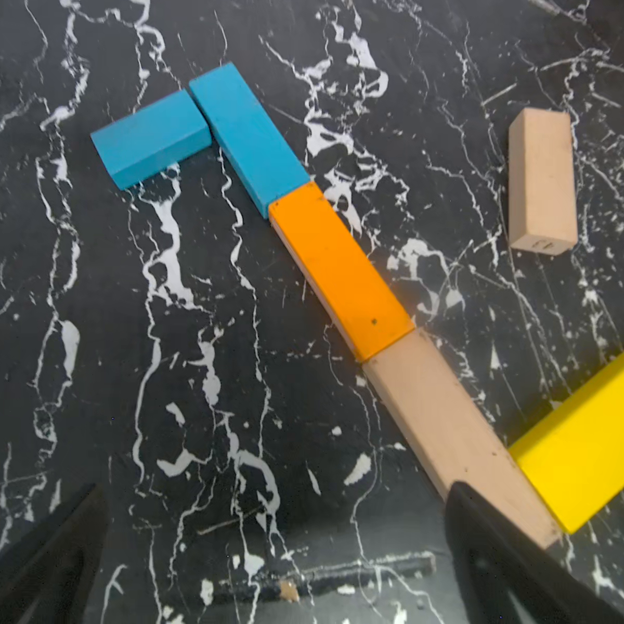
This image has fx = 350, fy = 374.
How much should the end effector move right or left, up or down, and forward or back to get to the tan block seen at column 542, row 170? Roughly is fine.
Answer: Move the gripper 0.14 m right, 0.06 m up and 0.13 m forward.
Determine the axial distance between the fingertips and the yellow block seen at column 586, row 449. Roughly is fine.
Answer: Roughly 0.04 m ahead of the tips.
What's the planar correction from the current tool axis to the teal head plank seen at column 271, row 172? Roughly is fine.
Answer: 0.00 m left and 0.06 m up, then it's aligned.
How deep is the teal head plank seen at column 271, row 172 relative to the fingertips, in the gripper's pointing direction? Roughly is fine.
Answer: Something like 0.13 m.
How far is the yellow block seen at column 586, row 449 displaced sideways from the gripper fingers? Roughly is fine.
Answer: Estimate: 0.12 m right.
